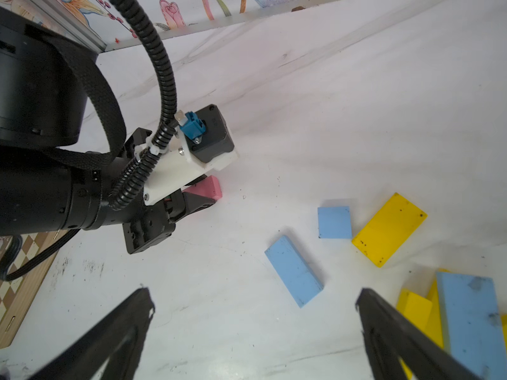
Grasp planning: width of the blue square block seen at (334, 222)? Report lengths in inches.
1.2 in
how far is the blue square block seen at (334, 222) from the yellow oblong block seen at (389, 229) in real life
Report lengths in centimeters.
4.6 cm
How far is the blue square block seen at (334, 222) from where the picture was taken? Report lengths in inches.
8.4 in
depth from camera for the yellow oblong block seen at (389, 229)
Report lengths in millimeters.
193 mm
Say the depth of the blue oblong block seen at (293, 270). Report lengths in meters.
0.215 m
